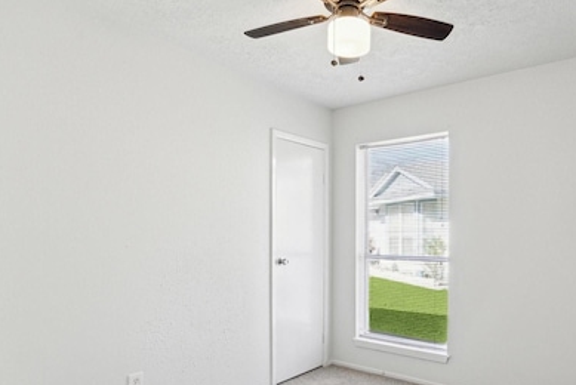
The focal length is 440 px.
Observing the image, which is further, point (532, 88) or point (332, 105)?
point (332, 105)

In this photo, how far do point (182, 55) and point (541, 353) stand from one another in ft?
10.2

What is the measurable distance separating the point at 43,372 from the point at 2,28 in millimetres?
1626

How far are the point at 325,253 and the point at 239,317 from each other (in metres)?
1.11

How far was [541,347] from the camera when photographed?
2728mm

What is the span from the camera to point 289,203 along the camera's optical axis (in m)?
3.71

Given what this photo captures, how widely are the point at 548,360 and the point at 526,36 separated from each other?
210cm

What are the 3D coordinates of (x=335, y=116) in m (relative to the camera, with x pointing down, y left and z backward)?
(-0.70, -0.46, -4.17)

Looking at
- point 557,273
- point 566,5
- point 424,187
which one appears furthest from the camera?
point 424,187

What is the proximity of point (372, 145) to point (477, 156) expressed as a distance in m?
1.00

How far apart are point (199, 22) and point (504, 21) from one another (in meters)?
1.70

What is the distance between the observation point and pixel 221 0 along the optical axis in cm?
238

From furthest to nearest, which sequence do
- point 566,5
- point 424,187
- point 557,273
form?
point 424,187
point 557,273
point 566,5

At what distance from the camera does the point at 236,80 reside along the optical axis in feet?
11.0

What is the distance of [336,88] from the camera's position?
11.7 ft

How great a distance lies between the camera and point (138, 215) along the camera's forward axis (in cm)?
272

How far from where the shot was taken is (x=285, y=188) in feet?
12.1

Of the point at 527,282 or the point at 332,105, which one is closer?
the point at 527,282

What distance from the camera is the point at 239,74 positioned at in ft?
11.1

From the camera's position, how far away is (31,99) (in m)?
2.35

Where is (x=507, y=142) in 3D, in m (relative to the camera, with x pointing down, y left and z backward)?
(-0.36, -1.59, -3.03)

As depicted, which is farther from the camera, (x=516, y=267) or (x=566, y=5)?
(x=516, y=267)

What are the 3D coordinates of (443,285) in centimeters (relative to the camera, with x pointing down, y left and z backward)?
(77, -129, -343)
